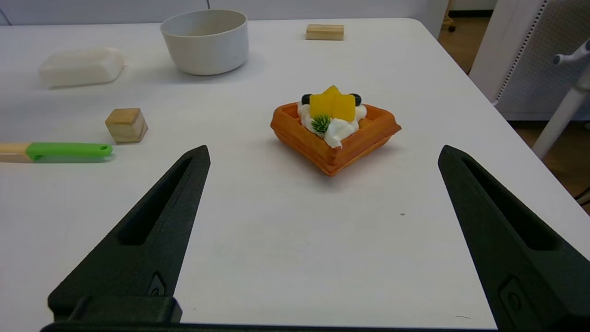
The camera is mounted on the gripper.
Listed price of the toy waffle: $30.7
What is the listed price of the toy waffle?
$30.7

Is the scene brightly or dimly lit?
Brightly lit

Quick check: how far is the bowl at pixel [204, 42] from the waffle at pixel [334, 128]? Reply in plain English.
Close to 26.3 centimeters.

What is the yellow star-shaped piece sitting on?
The topped waffle

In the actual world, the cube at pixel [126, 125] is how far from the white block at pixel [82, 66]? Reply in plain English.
About 19.7 centimeters.

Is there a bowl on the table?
Yes, there is a white bowl on the table.

